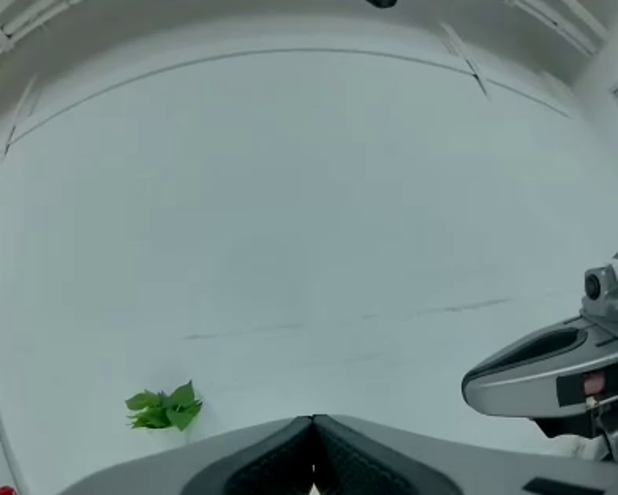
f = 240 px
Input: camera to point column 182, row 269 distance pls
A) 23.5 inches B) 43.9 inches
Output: A
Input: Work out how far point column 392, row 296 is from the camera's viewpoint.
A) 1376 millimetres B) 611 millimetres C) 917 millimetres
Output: B
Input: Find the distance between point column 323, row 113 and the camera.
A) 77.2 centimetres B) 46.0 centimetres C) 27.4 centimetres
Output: A
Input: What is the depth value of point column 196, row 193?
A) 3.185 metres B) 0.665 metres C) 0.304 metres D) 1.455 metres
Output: B
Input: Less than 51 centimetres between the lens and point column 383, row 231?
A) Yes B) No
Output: B
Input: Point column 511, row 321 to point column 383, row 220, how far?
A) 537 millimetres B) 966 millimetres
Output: A
